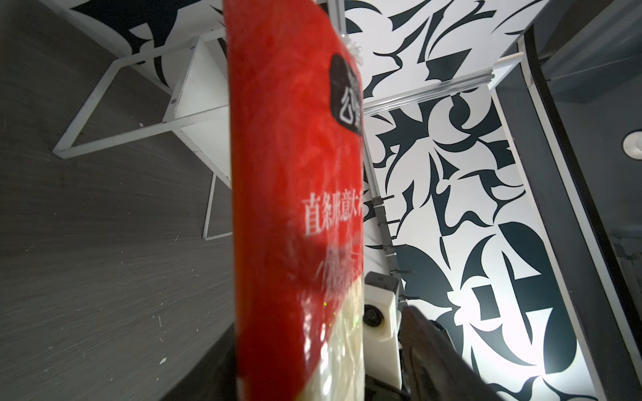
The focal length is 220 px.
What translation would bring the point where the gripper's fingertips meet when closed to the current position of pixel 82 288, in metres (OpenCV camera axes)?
(-0.310, 0.063, 0.188)

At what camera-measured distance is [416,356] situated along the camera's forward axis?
0.262 feet

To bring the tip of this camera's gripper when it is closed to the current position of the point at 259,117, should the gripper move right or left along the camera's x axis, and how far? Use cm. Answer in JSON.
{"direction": "left", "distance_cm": 1.8}

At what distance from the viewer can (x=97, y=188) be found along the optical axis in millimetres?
323

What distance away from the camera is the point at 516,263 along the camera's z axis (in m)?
0.719

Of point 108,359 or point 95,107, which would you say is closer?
point 108,359

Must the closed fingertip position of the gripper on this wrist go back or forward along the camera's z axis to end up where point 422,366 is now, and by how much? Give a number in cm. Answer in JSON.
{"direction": "back", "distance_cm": 1.7}

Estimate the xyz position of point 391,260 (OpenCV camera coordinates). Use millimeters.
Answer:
(205, 212, 744)

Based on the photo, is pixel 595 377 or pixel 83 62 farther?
pixel 595 377

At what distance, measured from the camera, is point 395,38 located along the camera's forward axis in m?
0.567

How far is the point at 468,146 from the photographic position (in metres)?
0.790

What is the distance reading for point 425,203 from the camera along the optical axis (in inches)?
30.70

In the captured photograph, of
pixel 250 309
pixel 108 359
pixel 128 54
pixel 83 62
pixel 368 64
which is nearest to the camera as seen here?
pixel 250 309

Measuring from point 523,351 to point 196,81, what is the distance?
105.8cm

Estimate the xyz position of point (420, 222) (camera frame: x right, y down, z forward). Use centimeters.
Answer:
(31.3, 10.0, 77.2)

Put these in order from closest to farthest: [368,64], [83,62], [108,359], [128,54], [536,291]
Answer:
[108,359] → [83,62] → [128,54] → [368,64] → [536,291]

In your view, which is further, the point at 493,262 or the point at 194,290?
the point at 493,262

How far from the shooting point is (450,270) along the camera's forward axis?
74.0 cm

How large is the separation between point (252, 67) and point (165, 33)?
0.536 m

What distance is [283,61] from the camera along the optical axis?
0.198ft

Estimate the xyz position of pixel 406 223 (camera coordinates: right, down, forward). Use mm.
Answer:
(268, 103, 777)

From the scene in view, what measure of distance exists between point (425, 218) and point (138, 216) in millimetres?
763

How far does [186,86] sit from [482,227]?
34.17 inches

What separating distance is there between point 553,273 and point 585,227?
5.043 feet

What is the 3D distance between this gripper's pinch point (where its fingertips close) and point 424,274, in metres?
0.755

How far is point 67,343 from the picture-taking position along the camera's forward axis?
0.259m
